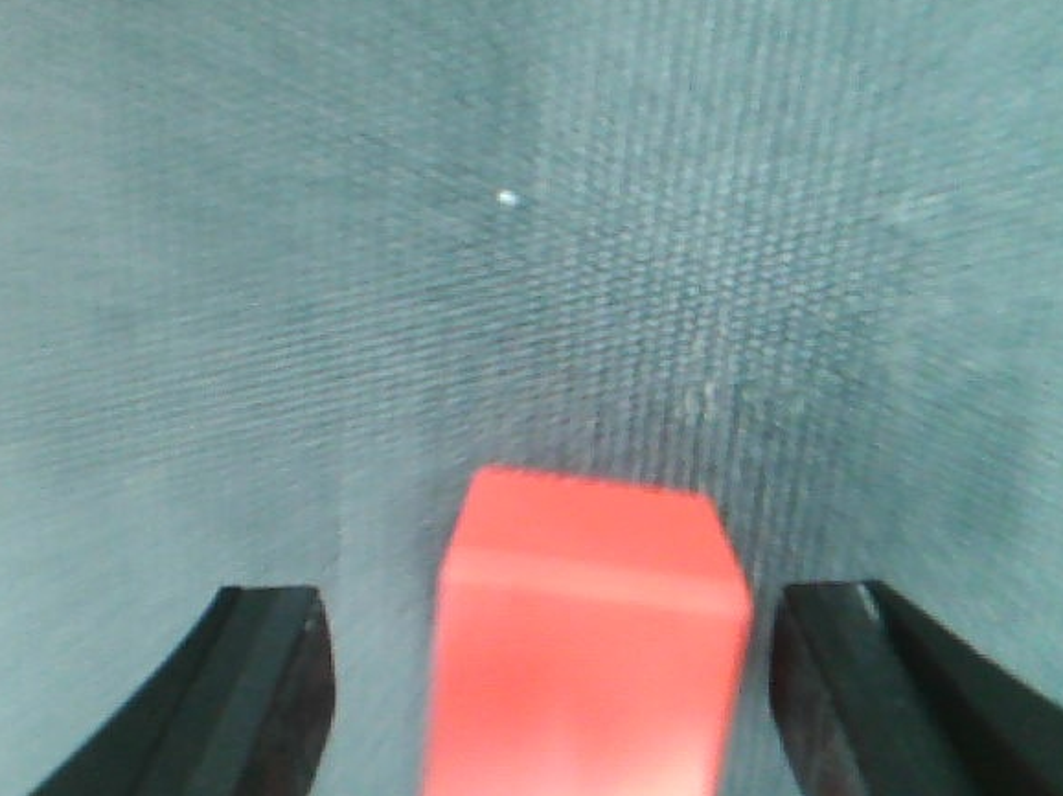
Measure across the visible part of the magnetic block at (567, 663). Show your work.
True span ~ 3.4 cm
Opposite edges: (432, 643), (736, 688)
Apparent span = sqrt((736 - 432)**2 + (688 - 643)**2) = 307 px
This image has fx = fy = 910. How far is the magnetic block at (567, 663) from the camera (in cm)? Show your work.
Distance from the camera = focal length * true span / apparent span = 910 * 3.4 / 307 = 10.1 cm
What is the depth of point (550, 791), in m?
0.105
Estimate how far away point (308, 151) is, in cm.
12.6
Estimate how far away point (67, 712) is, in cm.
15.2
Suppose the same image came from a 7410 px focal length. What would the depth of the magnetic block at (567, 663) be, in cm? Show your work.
Distance from the camera = focal length * true span / apparent span = 7410 * 3.4 / 307 = 82.1 cm
